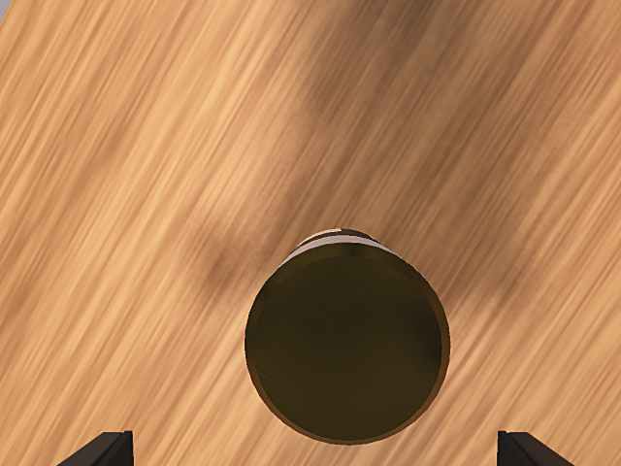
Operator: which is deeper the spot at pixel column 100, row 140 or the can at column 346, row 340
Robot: The spot at pixel column 100, row 140 is the farther one.
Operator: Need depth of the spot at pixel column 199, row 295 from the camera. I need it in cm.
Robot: It's 26.3 cm away.
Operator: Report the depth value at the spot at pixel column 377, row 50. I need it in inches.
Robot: Estimated at 9.8 in.
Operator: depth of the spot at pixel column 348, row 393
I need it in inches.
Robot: 5.9 in or so.
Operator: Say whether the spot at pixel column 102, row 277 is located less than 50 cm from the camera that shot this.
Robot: Yep.
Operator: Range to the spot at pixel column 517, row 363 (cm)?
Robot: Around 25.7 cm.
